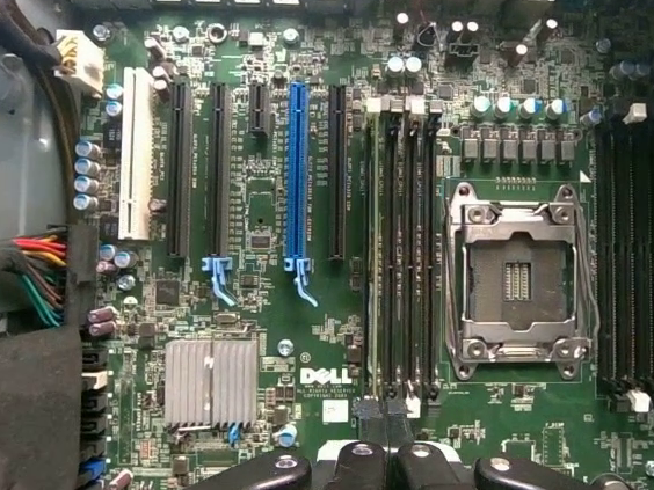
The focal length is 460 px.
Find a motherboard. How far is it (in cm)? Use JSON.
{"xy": [346, 212], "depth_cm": 24.3}
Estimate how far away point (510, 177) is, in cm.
24.7
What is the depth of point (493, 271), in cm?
24.2
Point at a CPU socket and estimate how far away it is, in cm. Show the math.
Location: (514, 263)
Edge pixels: (517, 202), (517, 361)
Size in the image = 361 − 202 = 159 px
Actual size ≈ 8.4 cm
Depth = focal length × actual size ÷ size in the image = 460 × 8.4 ÷ 159 = 24.3 cm
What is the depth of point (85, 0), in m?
0.237
